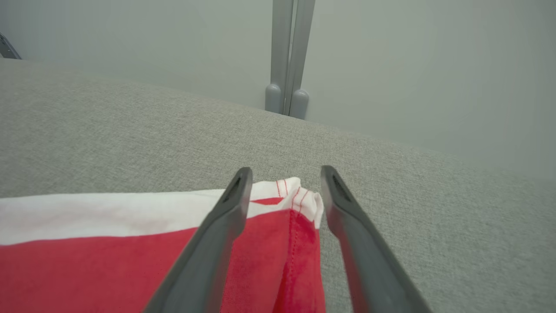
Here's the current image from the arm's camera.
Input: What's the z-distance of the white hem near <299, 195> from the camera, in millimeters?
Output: 148 millimeters
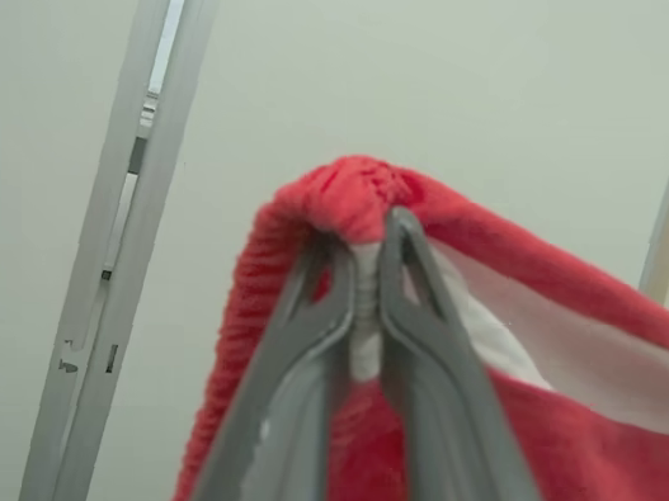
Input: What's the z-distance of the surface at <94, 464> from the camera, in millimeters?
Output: 781 millimeters
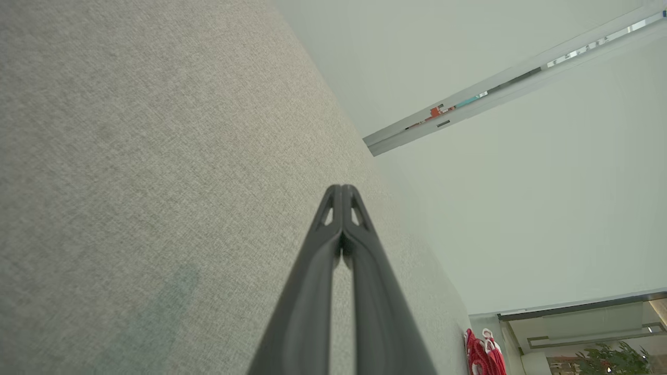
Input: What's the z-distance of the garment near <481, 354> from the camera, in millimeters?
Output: 481 millimeters
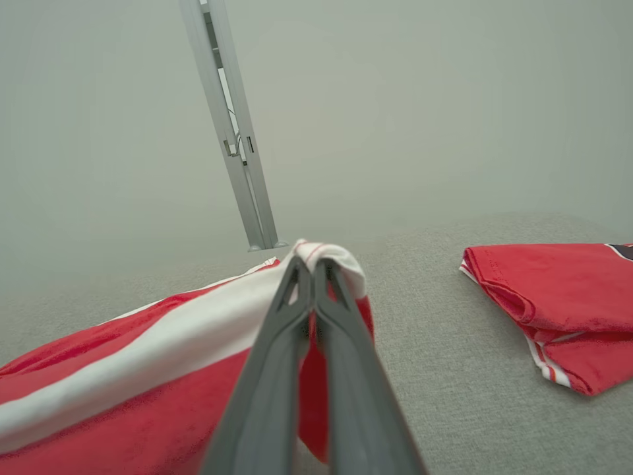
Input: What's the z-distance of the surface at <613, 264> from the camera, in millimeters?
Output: 295 millimeters
